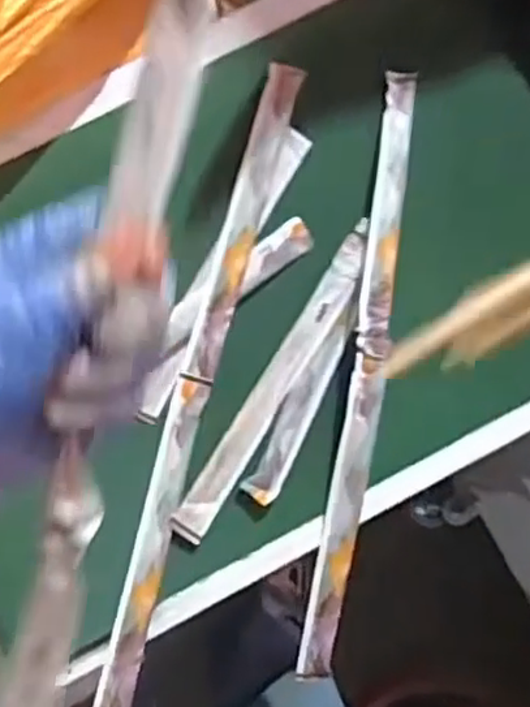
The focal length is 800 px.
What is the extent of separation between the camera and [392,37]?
2.251 feet

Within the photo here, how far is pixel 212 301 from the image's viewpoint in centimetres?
64.3

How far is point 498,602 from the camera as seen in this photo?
1.237m

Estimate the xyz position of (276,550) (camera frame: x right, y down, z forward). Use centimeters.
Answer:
(0.9, 15.9, 64.9)

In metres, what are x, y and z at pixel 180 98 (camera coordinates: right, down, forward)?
(-0.027, -0.080, 0.250)

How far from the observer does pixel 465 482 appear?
47.13 inches

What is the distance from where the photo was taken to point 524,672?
3.980 feet

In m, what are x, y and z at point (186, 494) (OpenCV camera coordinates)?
(-0.063, 0.113, 0.638)

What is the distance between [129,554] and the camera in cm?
63.0

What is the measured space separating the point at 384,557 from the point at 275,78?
0.912 m

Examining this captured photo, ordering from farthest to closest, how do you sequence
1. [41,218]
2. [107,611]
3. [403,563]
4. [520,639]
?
[403,563]
[520,639]
[107,611]
[41,218]

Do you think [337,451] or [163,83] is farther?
[337,451]

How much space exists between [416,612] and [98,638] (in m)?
0.829

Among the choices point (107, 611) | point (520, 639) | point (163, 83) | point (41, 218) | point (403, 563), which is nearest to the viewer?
point (163, 83)

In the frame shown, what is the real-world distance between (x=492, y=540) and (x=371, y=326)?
67.6cm

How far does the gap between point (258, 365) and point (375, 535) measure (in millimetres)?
785

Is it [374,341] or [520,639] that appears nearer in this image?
[374,341]

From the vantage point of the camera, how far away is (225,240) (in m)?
0.650

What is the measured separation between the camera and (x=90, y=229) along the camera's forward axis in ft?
0.900

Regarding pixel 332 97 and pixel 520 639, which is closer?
pixel 332 97

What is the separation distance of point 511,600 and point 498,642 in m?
0.074

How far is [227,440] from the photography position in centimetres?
64.9

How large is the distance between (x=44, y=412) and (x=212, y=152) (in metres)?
0.441
